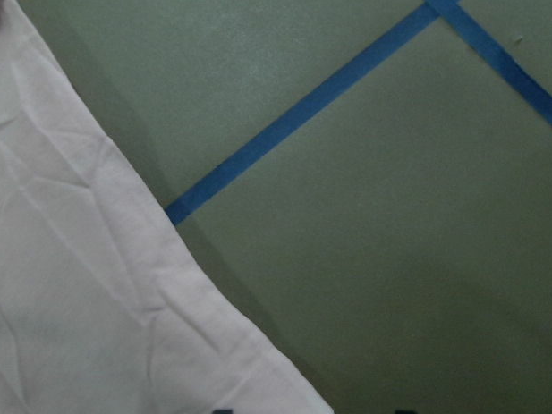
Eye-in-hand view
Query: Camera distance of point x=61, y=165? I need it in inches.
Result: Close to 8 inches.
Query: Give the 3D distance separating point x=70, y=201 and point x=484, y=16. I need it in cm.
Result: I get 21 centimeters.
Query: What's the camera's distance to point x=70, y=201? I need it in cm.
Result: 20 centimeters.
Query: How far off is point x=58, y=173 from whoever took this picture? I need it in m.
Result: The camera is 0.20 meters from point x=58, y=173.
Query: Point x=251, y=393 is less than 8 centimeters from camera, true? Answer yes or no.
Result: No
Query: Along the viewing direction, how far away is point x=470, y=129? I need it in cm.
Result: Maybe 18 centimeters.
